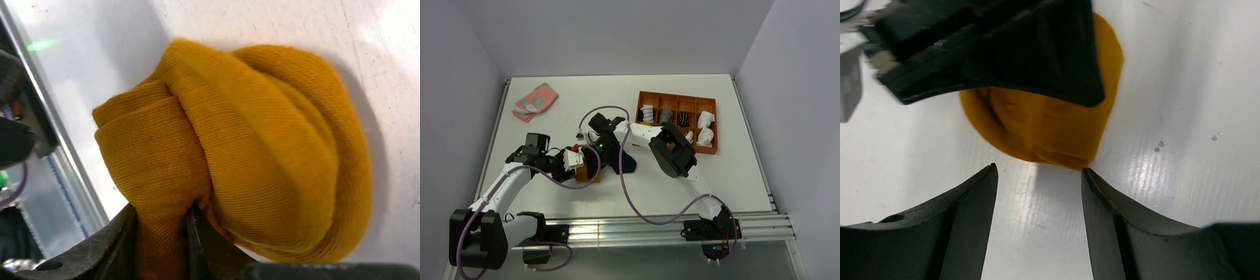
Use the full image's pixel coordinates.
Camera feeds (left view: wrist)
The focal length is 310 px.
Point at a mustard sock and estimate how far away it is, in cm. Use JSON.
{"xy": [271, 154], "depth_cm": 9.7}
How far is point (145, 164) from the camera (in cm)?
12.4
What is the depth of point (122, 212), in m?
0.122
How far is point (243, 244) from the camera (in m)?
0.129
